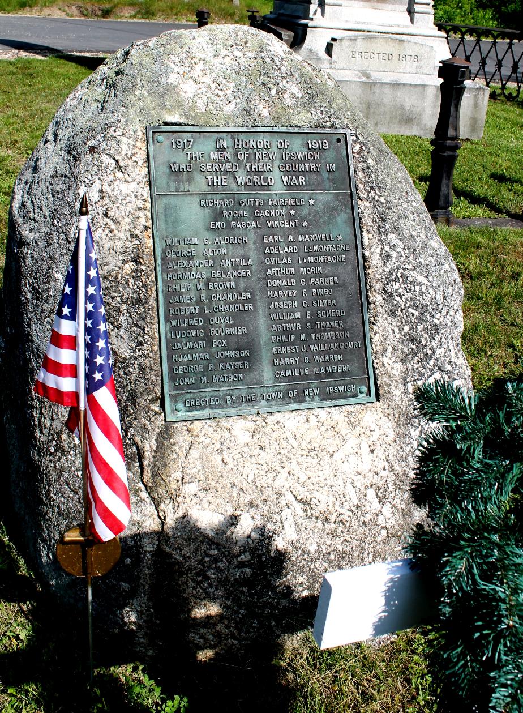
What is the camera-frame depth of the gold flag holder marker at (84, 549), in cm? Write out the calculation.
Edge pixels: (55, 552), (121, 552)
Physical span across the line of sight ≈ 25.4 cm
Apparent span = 121 − 55 = 66 px
Focal length ≈ 650 px
Depth = focal length × physical span / apparent span = 650 × 25.4 / 66 = 250.2 cm
